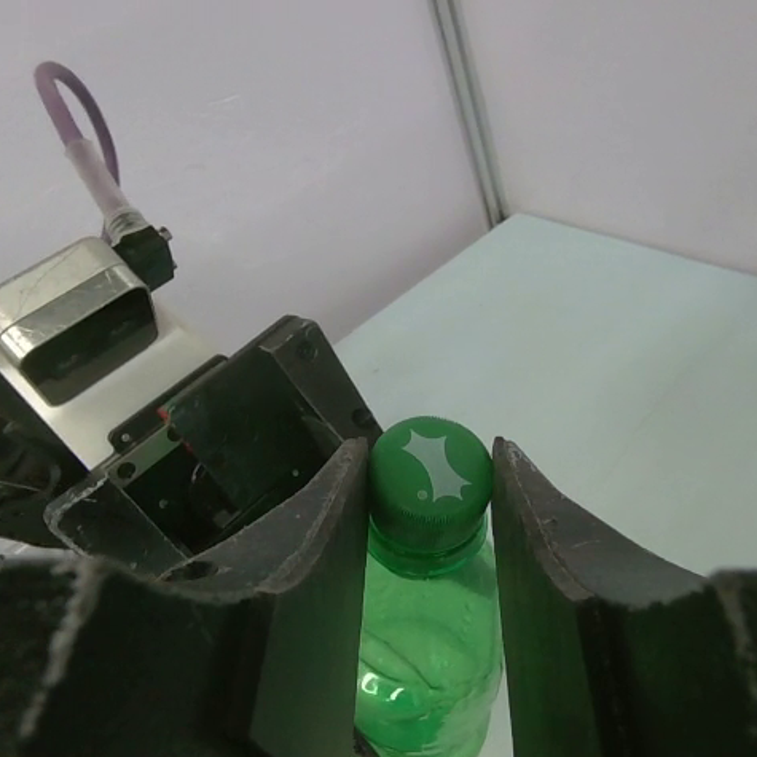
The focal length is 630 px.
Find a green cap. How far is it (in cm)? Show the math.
Location: (431, 466)
Endpoints: (431, 418), (431, 571)
Span in the image = 571 − 418 = 153 px
Physical span ≈ 3.5 cm
Distance from the camera = focal length × physical span / span in the image = 630 × 3.5 / 153 = 14.4 cm
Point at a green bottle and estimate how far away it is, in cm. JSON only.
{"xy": [431, 662], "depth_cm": 16.3}
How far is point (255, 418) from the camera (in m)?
0.23
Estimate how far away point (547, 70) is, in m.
0.78
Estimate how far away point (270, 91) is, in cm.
74.0
